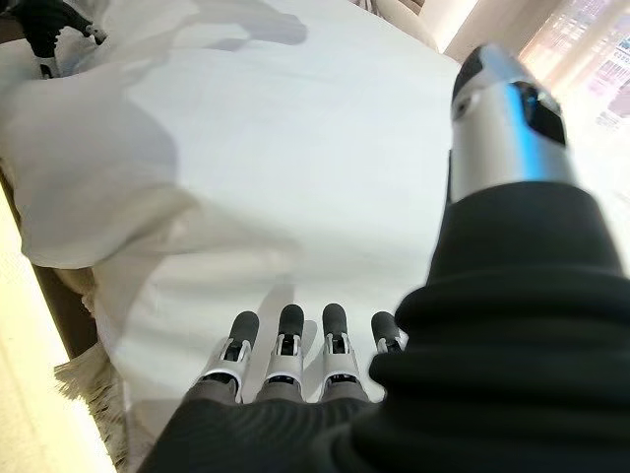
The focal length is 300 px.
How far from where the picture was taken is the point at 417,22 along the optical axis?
132.4 centimetres

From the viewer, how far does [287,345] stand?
0.114 meters

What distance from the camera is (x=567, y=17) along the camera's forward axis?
5.886 ft

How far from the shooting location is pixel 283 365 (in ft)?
0.338
